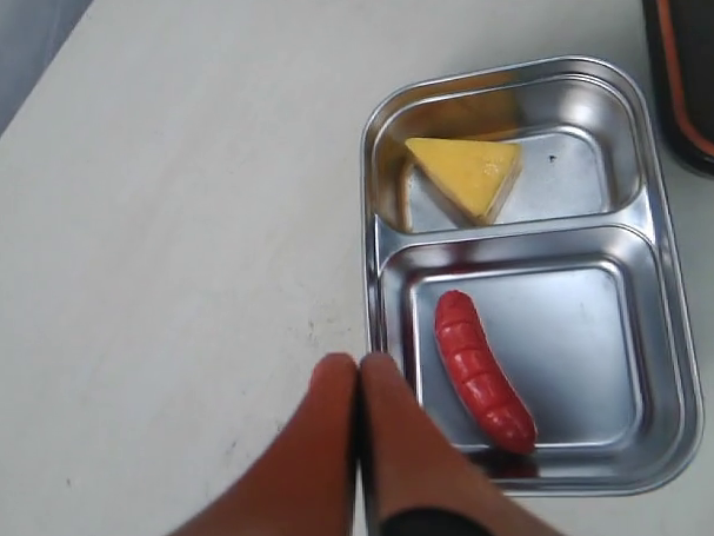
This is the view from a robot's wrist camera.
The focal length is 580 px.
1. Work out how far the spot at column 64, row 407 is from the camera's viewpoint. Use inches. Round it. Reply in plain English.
Estimated at 16 in.
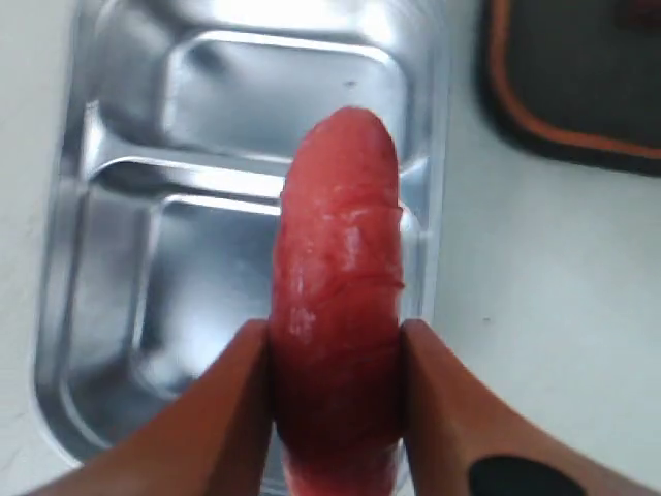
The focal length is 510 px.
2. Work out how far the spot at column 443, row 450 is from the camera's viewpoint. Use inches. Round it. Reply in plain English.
Estimated at 3 in.
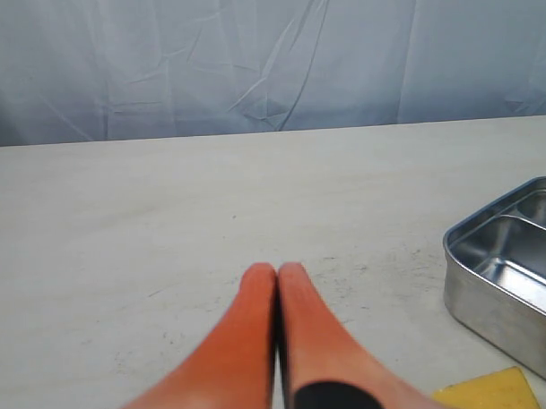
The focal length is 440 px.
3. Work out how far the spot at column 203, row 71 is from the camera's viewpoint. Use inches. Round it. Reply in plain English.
Estimated at 27 in.
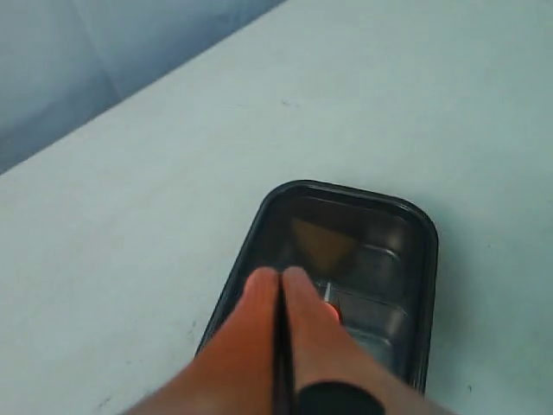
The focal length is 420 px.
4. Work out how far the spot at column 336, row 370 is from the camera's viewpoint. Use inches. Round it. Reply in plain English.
Estimated at 3 in.
